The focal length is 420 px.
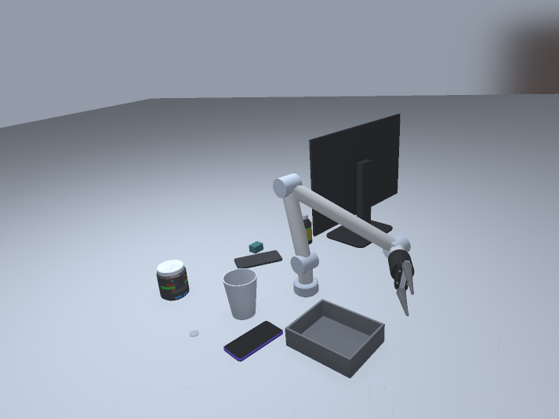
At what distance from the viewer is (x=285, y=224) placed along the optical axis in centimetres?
171.0

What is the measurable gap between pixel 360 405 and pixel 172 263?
0.673 m

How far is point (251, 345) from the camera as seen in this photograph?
1015 millimetres

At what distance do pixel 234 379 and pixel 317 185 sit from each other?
0.648 meters

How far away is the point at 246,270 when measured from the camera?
1.153 metres

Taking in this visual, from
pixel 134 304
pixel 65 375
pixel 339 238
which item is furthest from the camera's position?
pixel 339 238

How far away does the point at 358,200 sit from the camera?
150.4cm

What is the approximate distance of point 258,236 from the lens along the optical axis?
1.615 metres

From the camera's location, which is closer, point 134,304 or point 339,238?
point 134,304

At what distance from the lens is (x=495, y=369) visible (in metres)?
0.897

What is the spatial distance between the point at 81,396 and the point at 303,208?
1.161m

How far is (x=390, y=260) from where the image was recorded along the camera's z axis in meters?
1.126

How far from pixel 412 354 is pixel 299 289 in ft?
1.177

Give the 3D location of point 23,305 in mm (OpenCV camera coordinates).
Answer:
(-765, 288, 1270)

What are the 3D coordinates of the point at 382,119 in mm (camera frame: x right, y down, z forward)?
(377, -326, 1523)

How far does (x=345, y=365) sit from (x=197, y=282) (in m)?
0.591

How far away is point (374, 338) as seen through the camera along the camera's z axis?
959mm

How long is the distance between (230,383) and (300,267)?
37.3 centimetres

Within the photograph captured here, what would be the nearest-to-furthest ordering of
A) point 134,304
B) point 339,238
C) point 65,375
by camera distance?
point 65,375 < point 134,304 < point 339,238

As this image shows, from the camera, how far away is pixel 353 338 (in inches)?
40.15

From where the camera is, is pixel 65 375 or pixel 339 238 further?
pixel 339 238

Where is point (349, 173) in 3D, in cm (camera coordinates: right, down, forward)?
(24.1, -12.3, 144.5)
